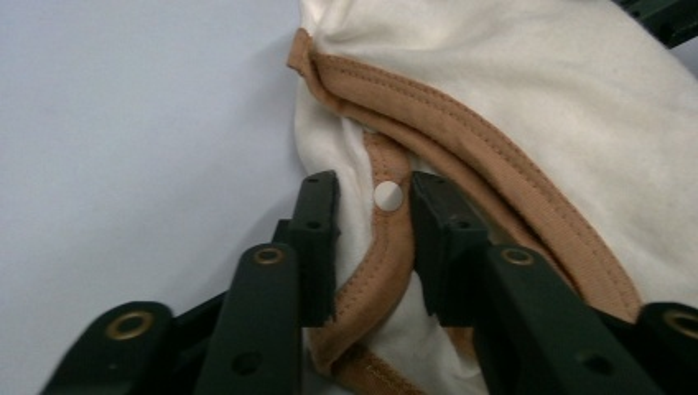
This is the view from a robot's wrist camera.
Give the depth of the metal snap at pixel (x=389, y=196) relative to the camera. Use a full sentence. Answer: The photo places the metal snap at pixel (x=389, y=196) at a depth of 9.7 cm.
Is the distance from the camera to the cloth at pixel (x=535, y=99) smaller than the distance from the camera to the point at (x=272, y=30)? Answer: yes
Can you tell how far the tan trim strip at pixel (x=387, y=247) is from the camera? Use a full sentence. Answer: From the look of it, the tan trim strip at pixel (x=387, y=247) is 9.1 cm from the camera.
I need to know which is nearer the camera, the point at (x=232, y=204) or the point at (x=596, y=278). Use a full sentence. Answer: Between the point at (x=232, y=204) and the point at (x=596, y=278), the one more in the foreground is the point at (x=596, y=278).
What's the distance to the point at (x=578, y=94) from the camera position? Use a full sentence. Answer: Looking through the camera, the point at (x=578, y=94) is about 9.5 cm away.
Is the point at (x=93, y=17) located more distant from the camera compared to the point at (x=32, y=252)? Answer: yes
Estimate how far from the lens the point at (x=106, y=229) is. Use a full sentence. Answer: The camera sees the point at (x=106, y=229) at a depth of 9.9 cm.
